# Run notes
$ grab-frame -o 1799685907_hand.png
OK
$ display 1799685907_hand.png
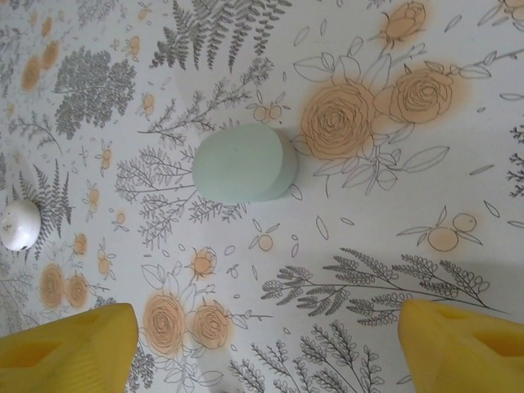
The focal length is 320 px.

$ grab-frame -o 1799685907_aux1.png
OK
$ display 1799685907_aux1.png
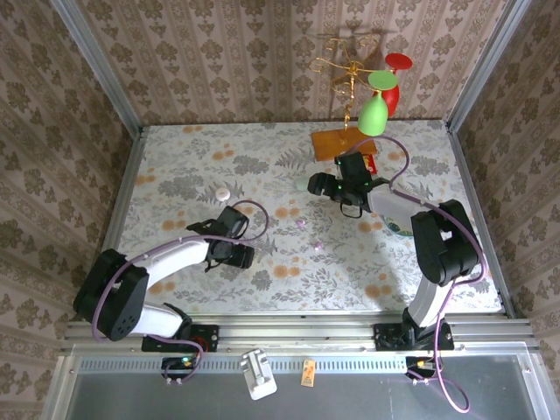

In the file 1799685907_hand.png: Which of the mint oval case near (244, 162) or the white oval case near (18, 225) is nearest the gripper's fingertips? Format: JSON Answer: {"estimate": "mint oval case"}
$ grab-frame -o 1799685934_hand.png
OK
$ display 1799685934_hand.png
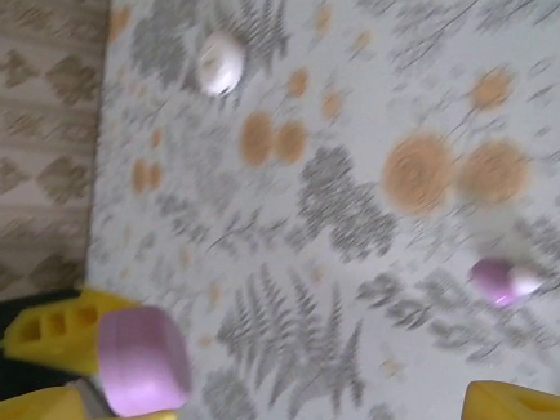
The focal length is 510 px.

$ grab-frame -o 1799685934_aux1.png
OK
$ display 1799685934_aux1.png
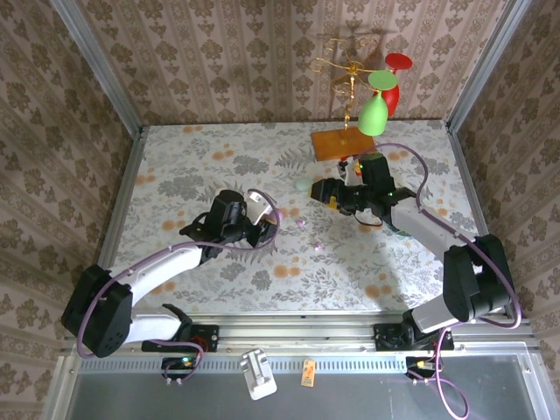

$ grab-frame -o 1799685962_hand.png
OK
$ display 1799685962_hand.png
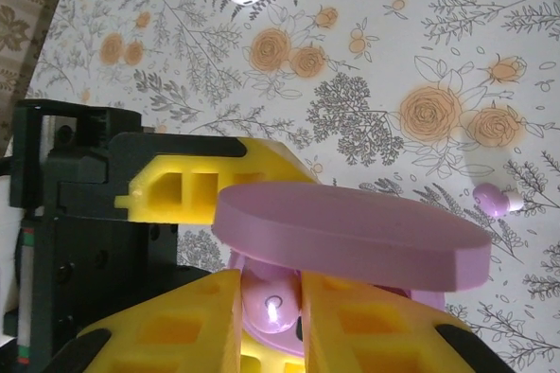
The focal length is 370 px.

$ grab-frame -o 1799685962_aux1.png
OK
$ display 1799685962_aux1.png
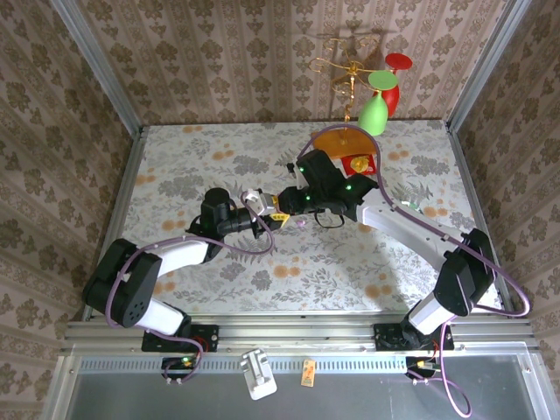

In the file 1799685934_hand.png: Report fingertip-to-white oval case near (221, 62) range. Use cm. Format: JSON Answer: {"estimate_cm": 32.7}
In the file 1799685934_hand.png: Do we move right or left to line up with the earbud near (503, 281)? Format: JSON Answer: {"estimate": "right"}
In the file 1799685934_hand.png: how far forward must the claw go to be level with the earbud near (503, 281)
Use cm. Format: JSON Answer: {"estimate_cm": 10.6}
